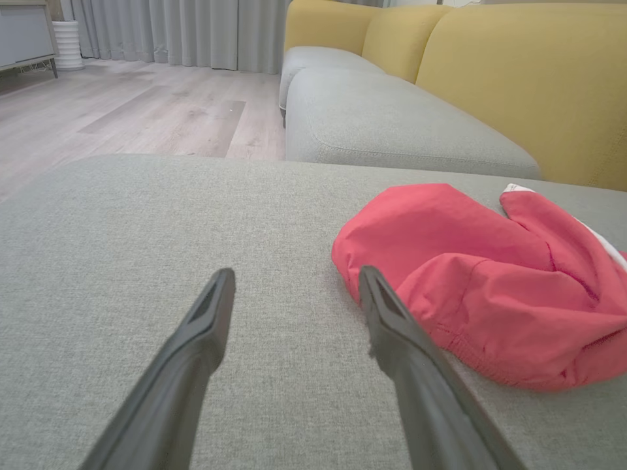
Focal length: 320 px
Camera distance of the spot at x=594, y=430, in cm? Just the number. 18.8
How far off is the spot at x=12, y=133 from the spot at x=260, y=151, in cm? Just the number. 118.1
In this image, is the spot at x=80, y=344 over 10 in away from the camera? No.
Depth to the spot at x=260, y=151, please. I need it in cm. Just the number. 154.1
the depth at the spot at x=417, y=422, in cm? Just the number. 6.4
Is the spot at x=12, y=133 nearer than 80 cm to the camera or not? No.
